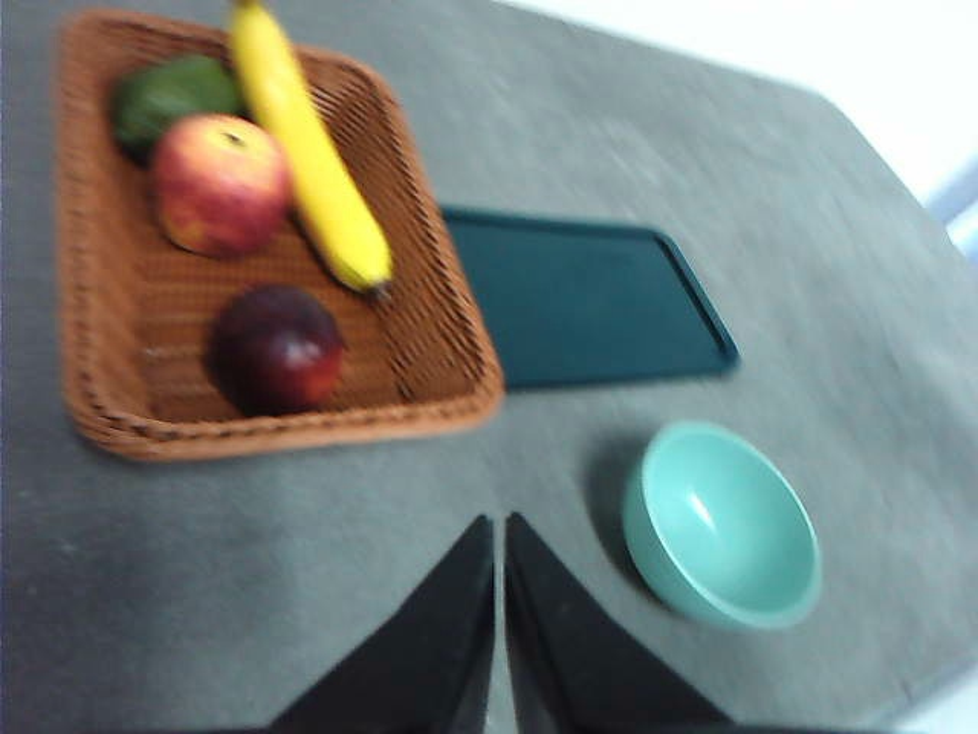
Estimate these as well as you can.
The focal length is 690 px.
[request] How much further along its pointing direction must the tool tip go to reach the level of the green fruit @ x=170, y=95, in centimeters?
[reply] 30.4
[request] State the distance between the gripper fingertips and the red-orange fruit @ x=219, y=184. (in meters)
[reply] 0.294
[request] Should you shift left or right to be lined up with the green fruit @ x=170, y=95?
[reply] left
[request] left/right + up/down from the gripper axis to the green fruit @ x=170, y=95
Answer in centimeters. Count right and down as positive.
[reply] (-18.1, -7.7)
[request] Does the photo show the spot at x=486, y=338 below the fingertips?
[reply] no
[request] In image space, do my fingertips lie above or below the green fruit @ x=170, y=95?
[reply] below
